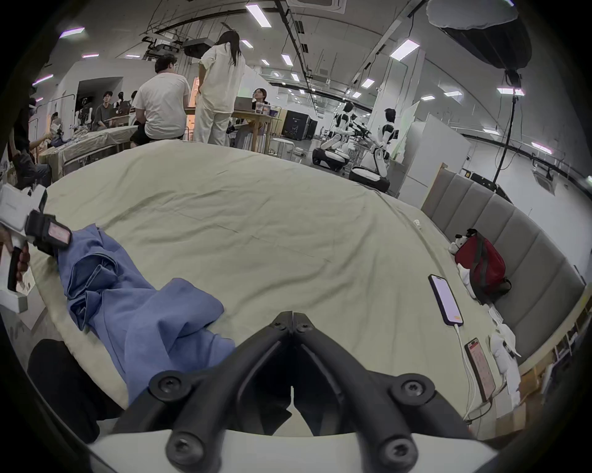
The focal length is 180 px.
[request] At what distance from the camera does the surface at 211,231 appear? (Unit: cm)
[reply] About 31.5 cm.
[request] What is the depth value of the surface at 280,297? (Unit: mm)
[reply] About 243 mm.
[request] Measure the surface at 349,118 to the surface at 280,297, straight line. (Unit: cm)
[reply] About 377.6 cm.
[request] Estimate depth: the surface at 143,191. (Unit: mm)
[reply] About 358 mm.
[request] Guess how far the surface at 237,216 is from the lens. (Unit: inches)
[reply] About 14.8 in.
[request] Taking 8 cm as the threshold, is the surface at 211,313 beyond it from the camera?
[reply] Yes.
